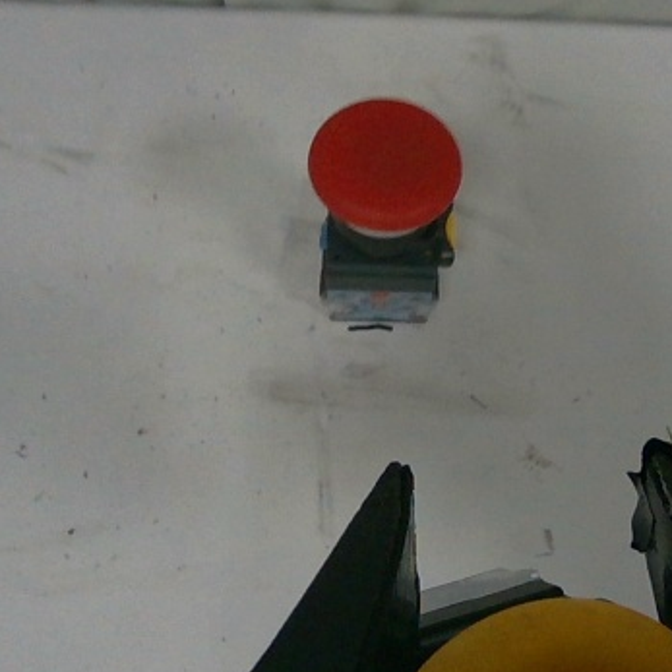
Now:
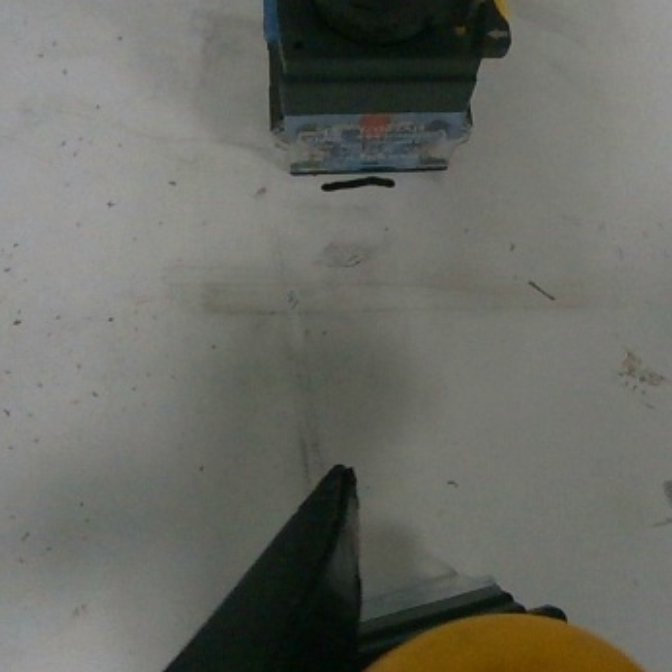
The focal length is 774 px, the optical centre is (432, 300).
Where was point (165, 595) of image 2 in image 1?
[231, 564]
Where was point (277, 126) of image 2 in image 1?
[323, 294]
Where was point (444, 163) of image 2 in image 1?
[424, 318]
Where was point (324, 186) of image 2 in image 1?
[349, 328]
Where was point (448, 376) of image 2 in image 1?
[413, 450]
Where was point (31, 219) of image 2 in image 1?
[177, 336]
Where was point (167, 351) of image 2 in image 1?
[247, 420]
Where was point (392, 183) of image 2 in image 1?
[391, 328]
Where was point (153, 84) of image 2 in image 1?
[254, 260]
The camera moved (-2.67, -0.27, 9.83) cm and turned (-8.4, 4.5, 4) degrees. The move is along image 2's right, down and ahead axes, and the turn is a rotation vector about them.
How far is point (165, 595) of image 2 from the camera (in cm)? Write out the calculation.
Match in image 1: (231, 564)
Lens distortion: small
With the camera's turn undone = (231, 564) rotated by (8.4, -4.5, -4) degrees = (189, 462)
Disparity in y = 462 - 595 = -133 px
Pixels from centre = 462 - 300 = 162 px
Depth = (focal length × move down - pixels from centre × move ahead) / disparity = (774 × (-0.27) - 162 × 9.83) / (-133) = (-208.98 - 1592.46) / (-133) = -1801.44 / (-133) = 13.5 cm
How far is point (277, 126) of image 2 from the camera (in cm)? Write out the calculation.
Match in image 1: (323, 294)
Lens distortion: small
With the camera's turn undone = (323, 294) rotated by (8.4, -4.5, -4) degrees = (254, 189)
Disparity in y = 189 - 126 = 63 px
Pixels from centre = 189 - 300 = -111 px
Depth = (focal length × move down - pixels from centre × move ahead) / disparity = (774 × (-0.27) - (-111) × 9.83) / 63 = (-208.98 - (-1091.13)) / 63 = 882.15 / 63 = 14.0 cm
